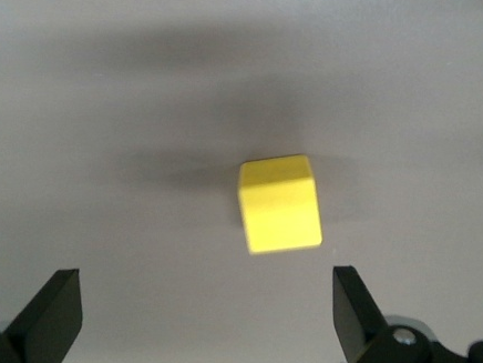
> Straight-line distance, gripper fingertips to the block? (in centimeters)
11.2
